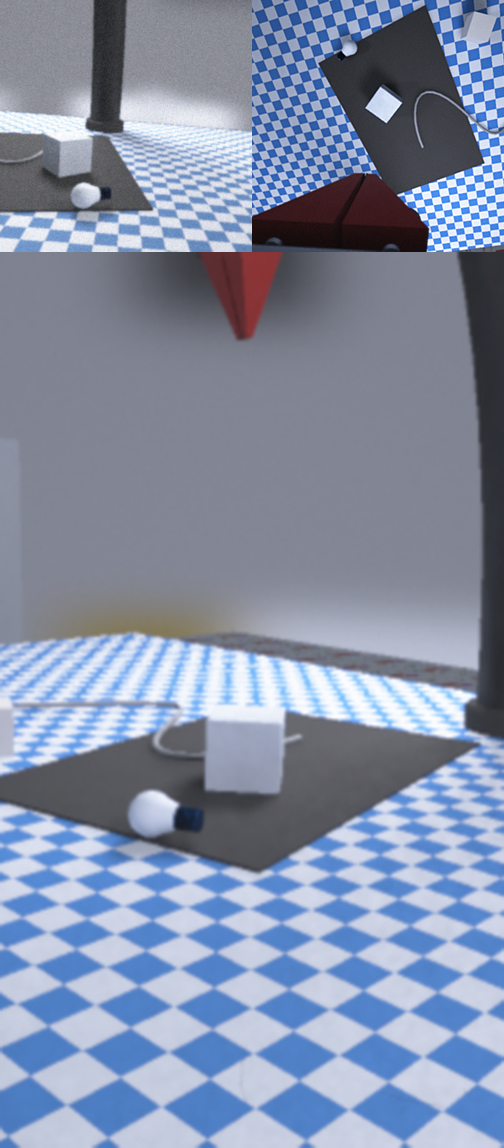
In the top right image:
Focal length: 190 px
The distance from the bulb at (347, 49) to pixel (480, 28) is 23.0 cm.
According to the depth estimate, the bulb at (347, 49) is 35.3 cm from the camera.
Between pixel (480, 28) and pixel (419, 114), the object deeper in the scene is pixel (419, 114).
